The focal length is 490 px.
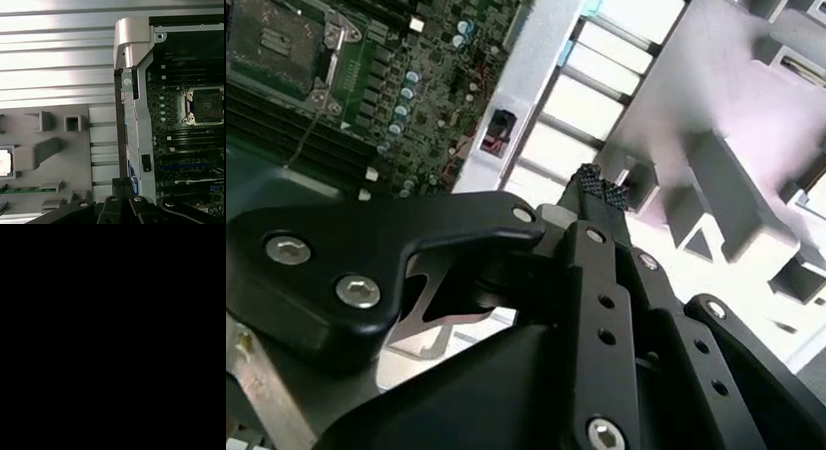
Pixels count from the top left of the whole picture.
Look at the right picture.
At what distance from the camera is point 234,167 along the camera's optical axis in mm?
361

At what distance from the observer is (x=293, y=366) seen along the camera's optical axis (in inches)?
2.79

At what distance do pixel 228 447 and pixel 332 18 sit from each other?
0.500 metres

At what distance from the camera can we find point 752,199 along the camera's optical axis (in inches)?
10.42

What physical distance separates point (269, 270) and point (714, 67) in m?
0.331

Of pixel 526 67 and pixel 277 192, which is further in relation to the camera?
pixel 277 192

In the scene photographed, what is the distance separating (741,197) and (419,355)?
20.3 cm

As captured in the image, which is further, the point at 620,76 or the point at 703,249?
the point at 703,249

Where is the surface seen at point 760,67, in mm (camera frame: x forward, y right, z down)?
(329, 162, -110)

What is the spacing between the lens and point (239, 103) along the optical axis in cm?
35.8

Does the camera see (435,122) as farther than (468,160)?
Yes

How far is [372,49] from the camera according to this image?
1.091 feet

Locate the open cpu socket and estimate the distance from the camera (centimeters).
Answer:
(268, 32), 33.1 centimeters

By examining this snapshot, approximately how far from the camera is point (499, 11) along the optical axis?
0.313 meters

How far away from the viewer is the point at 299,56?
33.7 centimetres

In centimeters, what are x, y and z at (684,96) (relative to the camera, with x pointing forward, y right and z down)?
(34.4, 11.3, -9.2)

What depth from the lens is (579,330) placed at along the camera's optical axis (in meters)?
0.080

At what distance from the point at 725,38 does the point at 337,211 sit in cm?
31.3
